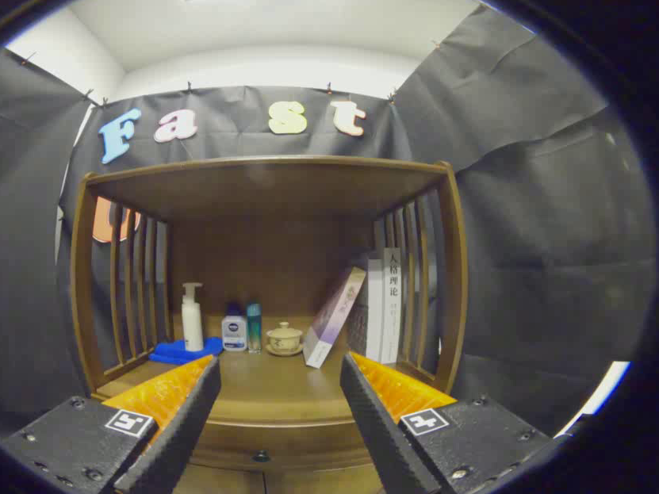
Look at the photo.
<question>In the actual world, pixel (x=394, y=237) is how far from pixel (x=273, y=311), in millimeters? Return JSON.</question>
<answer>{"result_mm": 346}</answer>
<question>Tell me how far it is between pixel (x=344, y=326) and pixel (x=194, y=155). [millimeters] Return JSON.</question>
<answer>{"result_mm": 990}</answer>
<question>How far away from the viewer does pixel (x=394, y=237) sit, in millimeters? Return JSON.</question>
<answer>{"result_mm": 523}</answer>
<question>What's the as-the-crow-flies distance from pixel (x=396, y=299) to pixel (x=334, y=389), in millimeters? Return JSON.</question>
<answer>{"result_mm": 224}</answer>
